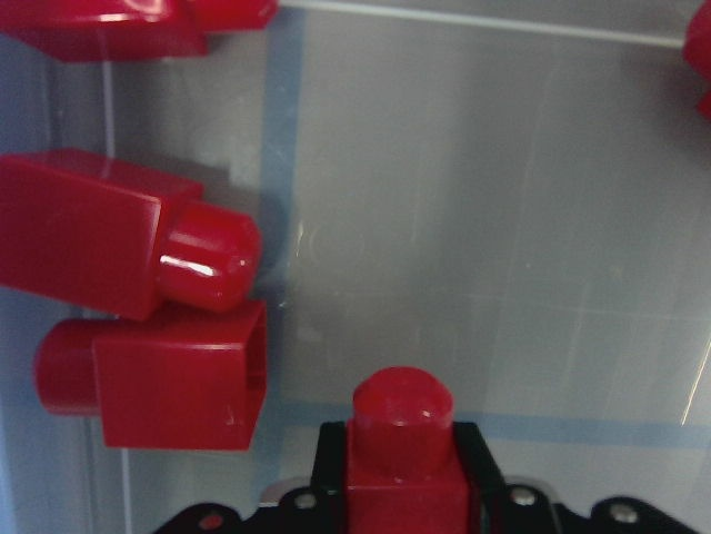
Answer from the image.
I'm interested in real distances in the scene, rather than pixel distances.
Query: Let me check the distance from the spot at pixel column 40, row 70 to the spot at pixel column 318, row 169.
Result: 7.8 centimeters
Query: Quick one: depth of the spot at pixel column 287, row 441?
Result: 17.6 centimeters
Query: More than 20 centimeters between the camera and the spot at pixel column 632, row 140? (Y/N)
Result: N
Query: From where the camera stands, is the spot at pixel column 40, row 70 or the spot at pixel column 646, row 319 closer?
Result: the spot at pixel column 40, row 70
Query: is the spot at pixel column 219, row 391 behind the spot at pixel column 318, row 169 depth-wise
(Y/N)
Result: N
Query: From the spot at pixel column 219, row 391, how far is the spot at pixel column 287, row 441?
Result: 5.7 centimeters
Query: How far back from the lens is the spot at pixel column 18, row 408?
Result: 13.7 centimeters
